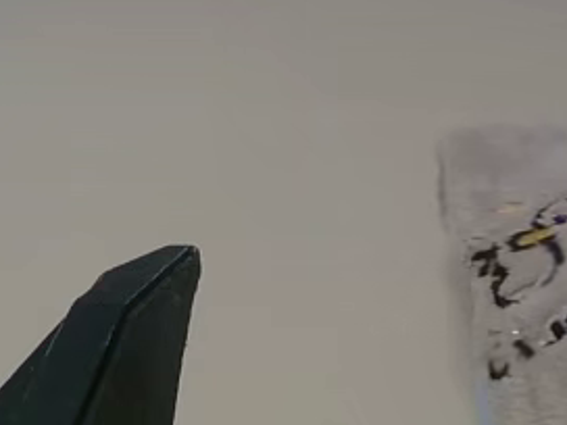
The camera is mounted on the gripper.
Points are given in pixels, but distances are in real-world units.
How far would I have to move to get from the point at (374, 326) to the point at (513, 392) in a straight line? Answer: around 123 mm
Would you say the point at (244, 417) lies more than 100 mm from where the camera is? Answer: yes
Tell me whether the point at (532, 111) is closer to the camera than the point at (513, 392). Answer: no
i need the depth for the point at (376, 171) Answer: around 387 mm
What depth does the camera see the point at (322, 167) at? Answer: around 393 mm
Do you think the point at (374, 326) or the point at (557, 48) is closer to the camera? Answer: the point at (374, 326)
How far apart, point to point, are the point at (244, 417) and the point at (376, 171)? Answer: around 170 mm
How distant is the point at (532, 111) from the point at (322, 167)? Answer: around 131 mm
